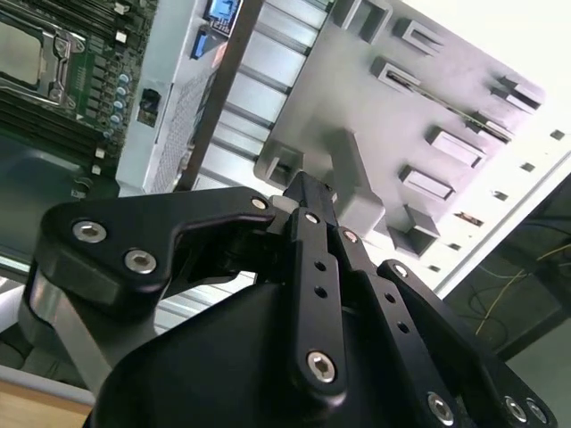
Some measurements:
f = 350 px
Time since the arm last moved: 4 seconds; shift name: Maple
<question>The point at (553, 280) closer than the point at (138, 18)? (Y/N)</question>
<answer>N</answer>
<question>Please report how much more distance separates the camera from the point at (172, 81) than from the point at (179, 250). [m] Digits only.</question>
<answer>0.08</answer>
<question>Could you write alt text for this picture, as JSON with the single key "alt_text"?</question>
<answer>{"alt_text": "A black robot gripper seen from its wrist camera, above an open metal computer chassis with a green circuit board at the upper left."}</answer>
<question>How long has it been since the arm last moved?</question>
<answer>It has been 4 seconds since the arm last moved.</answer>
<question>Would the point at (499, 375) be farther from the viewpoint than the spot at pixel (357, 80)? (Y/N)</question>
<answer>N</answer>
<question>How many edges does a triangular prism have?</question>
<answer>A triangular prism has nine edges.</answer>
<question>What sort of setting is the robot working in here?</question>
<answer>It is working over an opened metal computer or server chassis with a circuit board inside.</answer>
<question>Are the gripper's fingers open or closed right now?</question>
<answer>The black fingers look closed, with their tips brought together.</answer>
